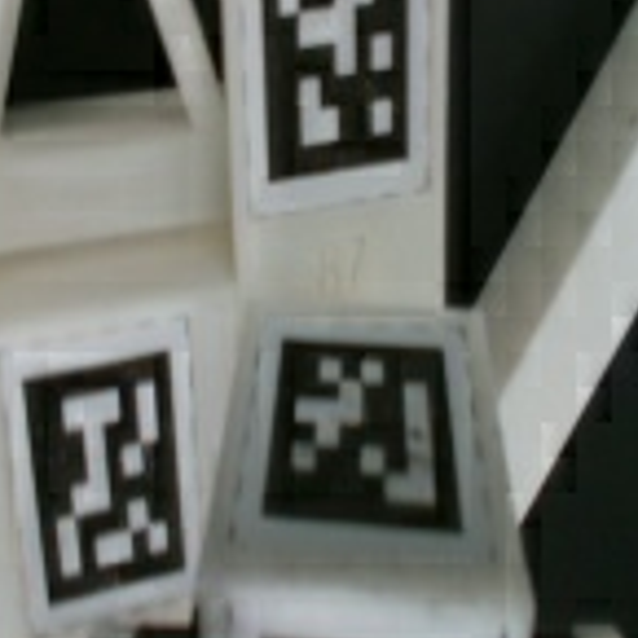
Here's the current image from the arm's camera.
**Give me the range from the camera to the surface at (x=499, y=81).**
205 millimeters.

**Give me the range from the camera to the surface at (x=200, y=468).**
151 millimeters.

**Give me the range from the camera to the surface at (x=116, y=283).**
145 millimeters.

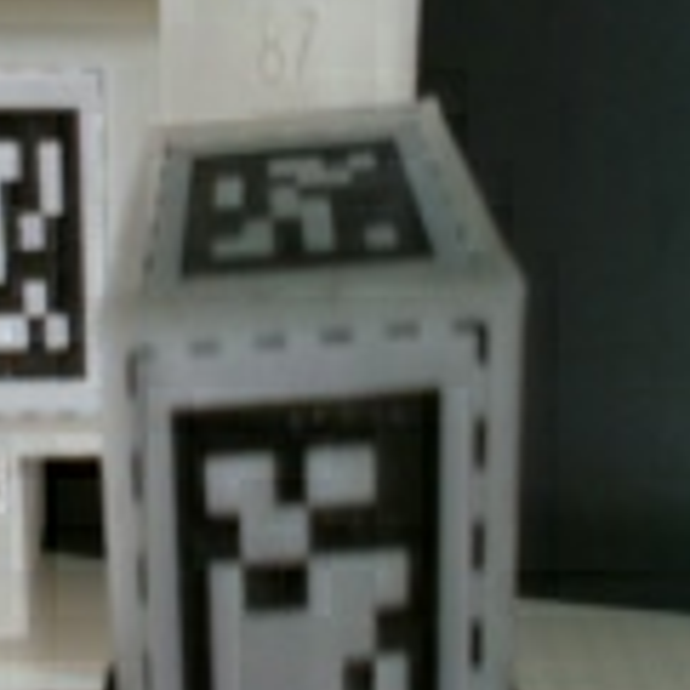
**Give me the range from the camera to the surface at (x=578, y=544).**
239 millimeters.

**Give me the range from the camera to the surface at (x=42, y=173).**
105 millimeters.

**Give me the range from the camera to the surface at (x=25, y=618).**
199 millimeters.

